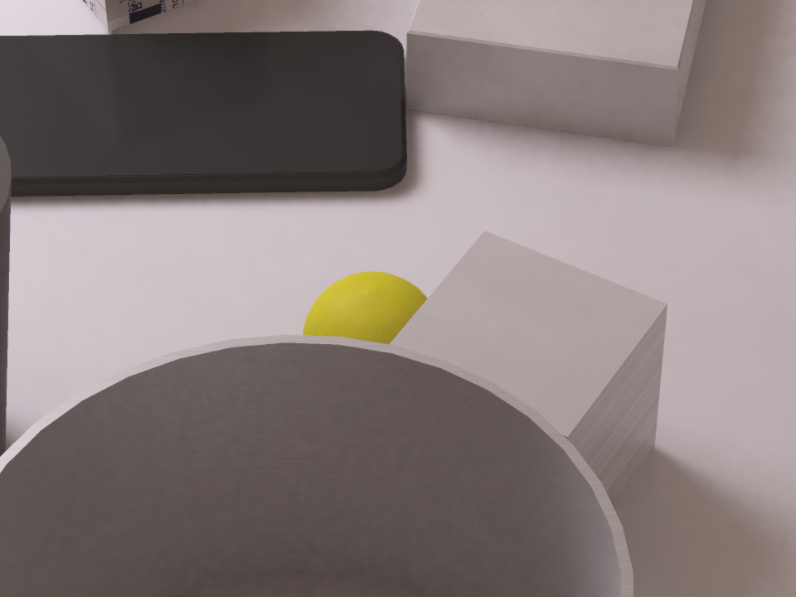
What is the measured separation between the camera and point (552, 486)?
2.343ft

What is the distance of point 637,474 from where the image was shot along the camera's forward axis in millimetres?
822

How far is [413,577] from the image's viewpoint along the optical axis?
2.568ft

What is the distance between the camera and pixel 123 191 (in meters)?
0.909

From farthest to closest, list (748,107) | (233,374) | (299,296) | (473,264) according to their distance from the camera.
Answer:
(748,107), (299,296), (473,264), (233,374)

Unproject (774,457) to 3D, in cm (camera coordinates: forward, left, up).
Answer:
(82.7, -11.3, -4.8)

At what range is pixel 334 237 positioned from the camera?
0.897 metres

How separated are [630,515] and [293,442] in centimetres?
11.5

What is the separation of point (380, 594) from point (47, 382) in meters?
0.136

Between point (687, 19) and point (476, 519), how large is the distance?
241mm

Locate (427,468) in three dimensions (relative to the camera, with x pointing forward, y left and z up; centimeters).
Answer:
(75.0, -0.8, -4.7)

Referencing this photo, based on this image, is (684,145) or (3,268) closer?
(3,268)

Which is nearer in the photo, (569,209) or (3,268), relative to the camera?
(3,268)

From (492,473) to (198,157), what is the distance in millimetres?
221

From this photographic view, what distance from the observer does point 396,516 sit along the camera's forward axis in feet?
2.520

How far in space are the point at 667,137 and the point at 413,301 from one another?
146 mm

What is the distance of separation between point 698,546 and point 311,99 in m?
0.225

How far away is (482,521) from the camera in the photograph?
751 mm

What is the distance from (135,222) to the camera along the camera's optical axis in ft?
2.960

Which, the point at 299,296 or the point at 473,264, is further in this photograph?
the point at 299,296

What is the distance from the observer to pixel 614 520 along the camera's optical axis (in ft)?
2.244

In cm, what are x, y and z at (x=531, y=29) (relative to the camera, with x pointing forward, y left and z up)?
(91.8, -4.5, 9.0)

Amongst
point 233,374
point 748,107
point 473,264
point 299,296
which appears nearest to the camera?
point 233,374
